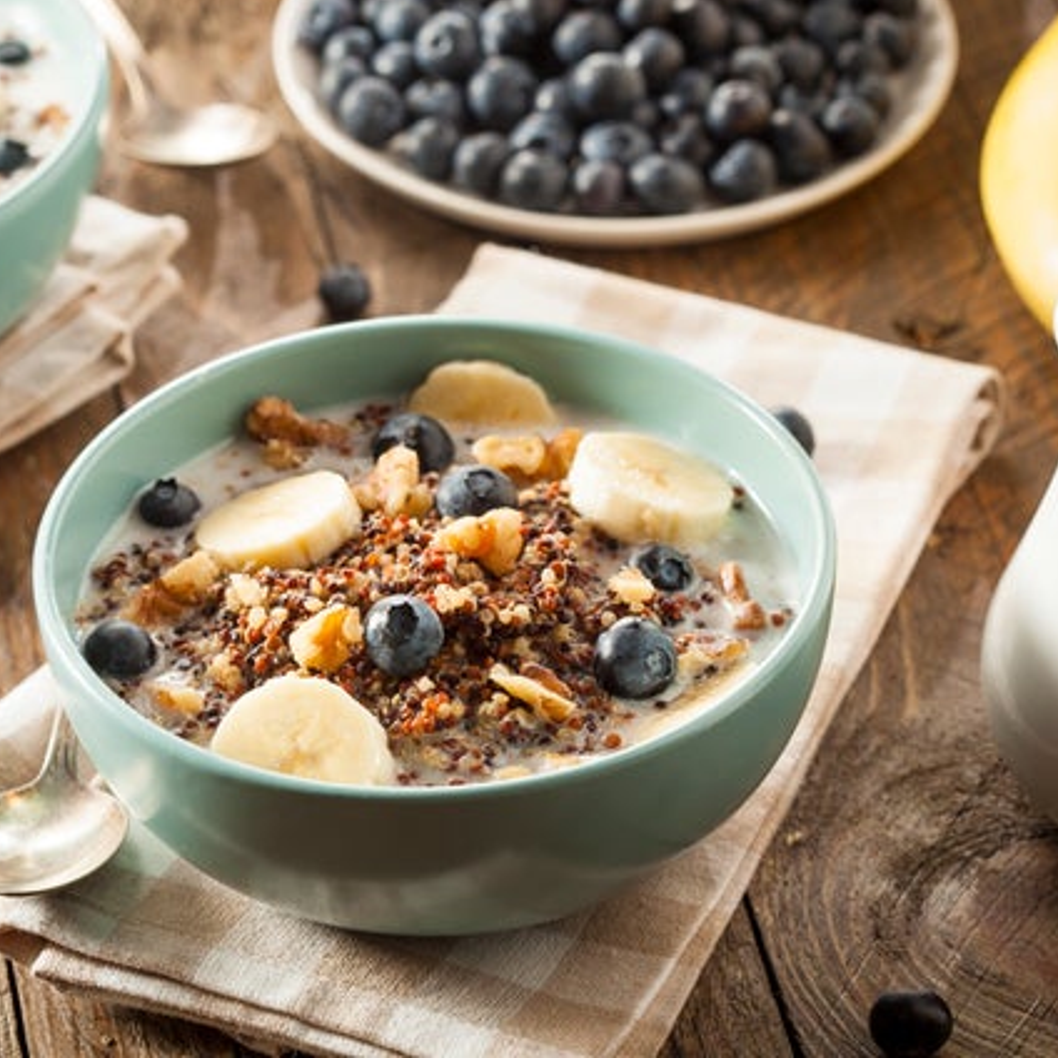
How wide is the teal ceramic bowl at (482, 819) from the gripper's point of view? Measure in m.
The breadth of the teal ceramic bowl at (482, 819) is about 0.138 m.
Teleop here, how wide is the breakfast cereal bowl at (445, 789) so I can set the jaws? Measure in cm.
For the breakfast cereal bowl at (445, 789), the width is 14.3 cm.
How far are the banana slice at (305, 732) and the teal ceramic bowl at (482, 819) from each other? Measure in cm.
The banana slice at (305, 732) and the teal ceramic bowl at (482, 819) are 3.8 cm apart.
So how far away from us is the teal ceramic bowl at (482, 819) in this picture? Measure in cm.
Along the camera's viewing axis, the teal ceramic bowl at (482, 819) is 60.2 cm out.
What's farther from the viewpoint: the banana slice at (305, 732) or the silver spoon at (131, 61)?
Between the silver spoon at (131, 61) and the banana slice at (305, 732), the one that lies farther from the camera is the silver spoon.
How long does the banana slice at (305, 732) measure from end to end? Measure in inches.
The true length of the banana slice at (305, 732), not its pixel size, is 1.2 in.
